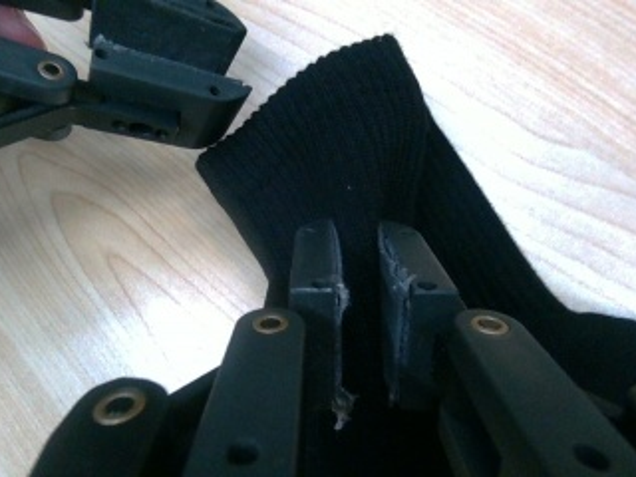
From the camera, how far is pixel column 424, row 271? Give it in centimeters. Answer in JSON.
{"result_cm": 8}
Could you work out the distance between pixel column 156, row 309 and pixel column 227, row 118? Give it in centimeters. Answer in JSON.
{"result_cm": 7}
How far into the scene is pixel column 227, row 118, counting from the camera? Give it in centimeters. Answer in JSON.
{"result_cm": 12}
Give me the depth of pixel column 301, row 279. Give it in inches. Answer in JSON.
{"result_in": 3}
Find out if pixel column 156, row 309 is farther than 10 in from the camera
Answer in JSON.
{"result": false}
